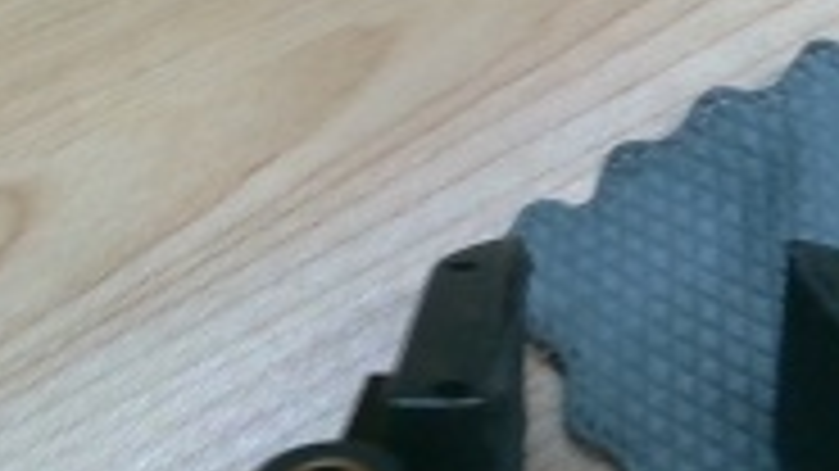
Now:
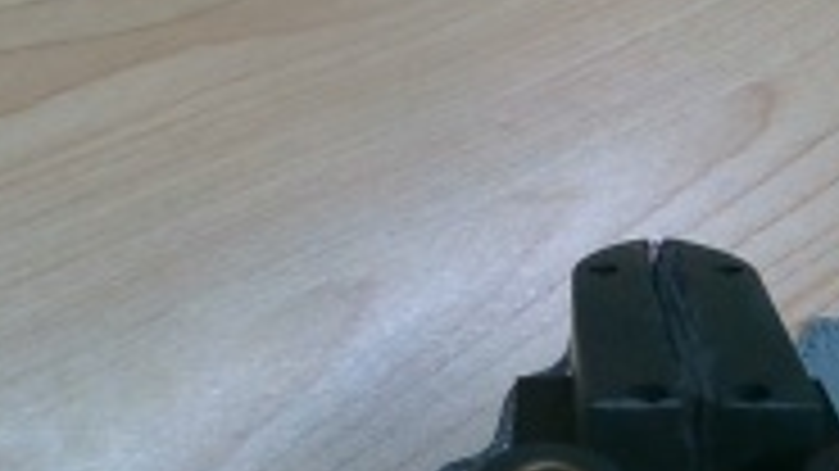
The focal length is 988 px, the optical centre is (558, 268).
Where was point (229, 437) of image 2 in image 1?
[235, 173]
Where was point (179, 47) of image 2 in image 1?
out of view
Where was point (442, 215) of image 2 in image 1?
out of view
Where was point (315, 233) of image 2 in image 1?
out of view
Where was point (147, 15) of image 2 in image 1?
out of view
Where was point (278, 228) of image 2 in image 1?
out of view
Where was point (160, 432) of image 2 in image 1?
[167, 168]
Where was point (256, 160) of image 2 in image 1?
out of view
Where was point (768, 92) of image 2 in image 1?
out of view
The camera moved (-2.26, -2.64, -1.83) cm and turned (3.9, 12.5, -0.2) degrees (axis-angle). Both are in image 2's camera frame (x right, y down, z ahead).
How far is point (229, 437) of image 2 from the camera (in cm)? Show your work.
Match in image 1: (235, 173)
Lens distortion: small
Corrected for the turn = (235, 173) rotated by (-3.9, -12.5, 0.2) degrees = (-24, 233)
Disparity in x = -24 - 229 = -253 px
Pixels from centre = -24 - 558 = -582 px
Depth = (focal length * move right - pixels from centre * move ahead) / disparity = (988 * (-2.26) - (-582) * (-1.83)) / (-253) = (-2232.88 - 1065.06) / (-253) = -3297.94 / (-253) = 13.0 cm
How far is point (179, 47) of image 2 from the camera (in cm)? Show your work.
Match in image 1: out of view, so can't triangulate
Depth by eye ~ 15.8 cm
